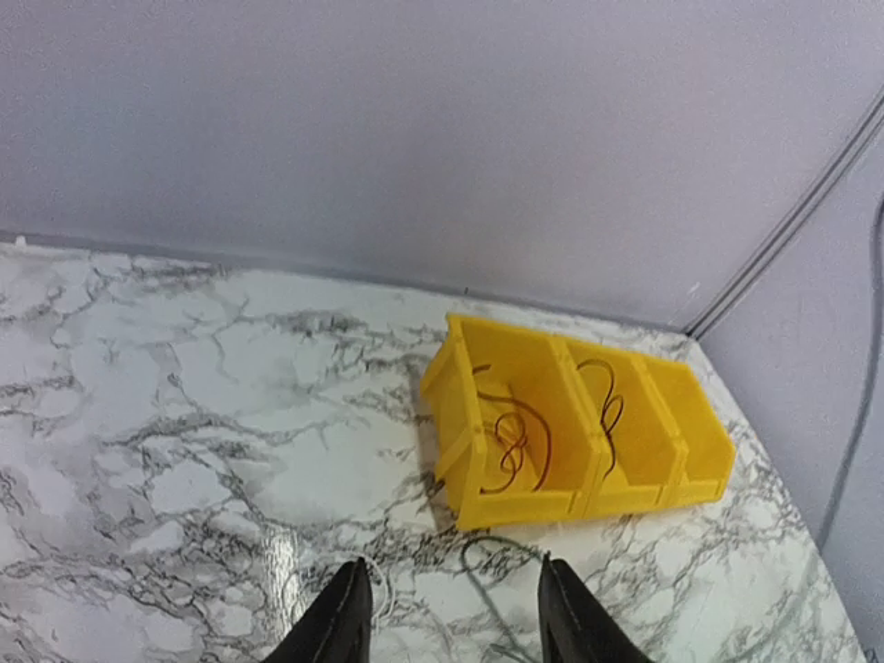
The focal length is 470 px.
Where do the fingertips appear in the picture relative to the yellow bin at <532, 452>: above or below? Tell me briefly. The fingertips appear below the yellow bin at <532, 452> in the picture.
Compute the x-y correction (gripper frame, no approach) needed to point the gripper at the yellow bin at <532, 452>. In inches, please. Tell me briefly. Shift 3.0 in to the right and 7.5 in down.
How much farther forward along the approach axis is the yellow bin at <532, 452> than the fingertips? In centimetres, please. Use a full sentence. Only counting the approach direction, the yellow bin at <532, 452> is forward of the fingertip plane by 28.9 cm.
